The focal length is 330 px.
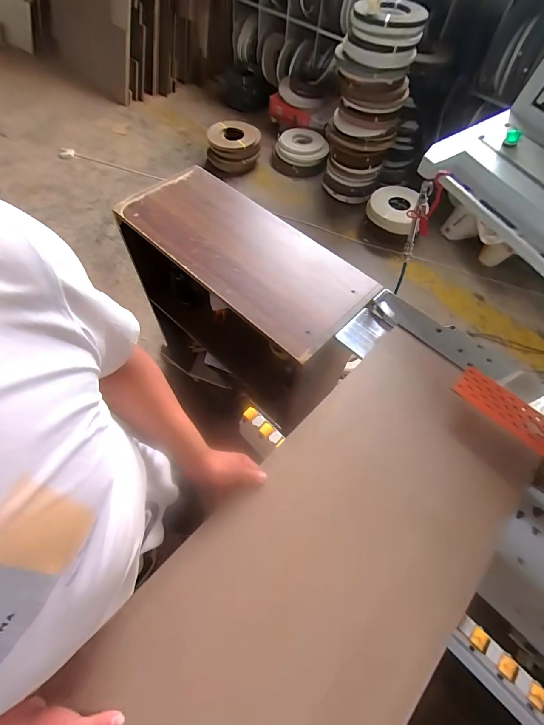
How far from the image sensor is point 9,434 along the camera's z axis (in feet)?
0.70

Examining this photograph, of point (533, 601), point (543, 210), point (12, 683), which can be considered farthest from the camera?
point (533, 601)

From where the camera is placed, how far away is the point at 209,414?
161.4 cm

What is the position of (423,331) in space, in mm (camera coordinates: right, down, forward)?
(382, -78, 828)

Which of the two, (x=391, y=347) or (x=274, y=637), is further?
(x=391, y=347)

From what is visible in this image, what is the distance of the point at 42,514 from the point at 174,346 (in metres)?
1.45

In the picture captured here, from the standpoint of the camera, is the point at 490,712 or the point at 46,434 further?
the point at 490,712

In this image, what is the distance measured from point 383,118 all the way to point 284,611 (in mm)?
2705

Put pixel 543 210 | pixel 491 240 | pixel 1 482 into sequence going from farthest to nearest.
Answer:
pixel 491 240 > pixel 543 210 > pixel 1 482

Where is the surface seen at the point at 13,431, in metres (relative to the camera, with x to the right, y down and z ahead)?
(-0.170, 0.046, 0.215)

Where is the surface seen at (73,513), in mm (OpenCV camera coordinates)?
(-160, 121, 264)

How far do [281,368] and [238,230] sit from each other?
0.52 m

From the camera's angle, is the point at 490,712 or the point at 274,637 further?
the point at 490,712

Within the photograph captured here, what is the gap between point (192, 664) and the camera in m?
0.51

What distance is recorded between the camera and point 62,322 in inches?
10.16

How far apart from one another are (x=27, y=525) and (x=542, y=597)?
1.26 m

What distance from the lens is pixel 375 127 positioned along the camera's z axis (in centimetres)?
219.7

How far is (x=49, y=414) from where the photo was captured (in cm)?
23.9

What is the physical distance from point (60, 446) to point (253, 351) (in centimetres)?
104.8

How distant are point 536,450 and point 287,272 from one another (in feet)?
2.32

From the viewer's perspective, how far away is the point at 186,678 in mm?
496

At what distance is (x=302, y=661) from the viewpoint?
492 mm

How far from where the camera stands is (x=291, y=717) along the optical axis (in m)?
0.46
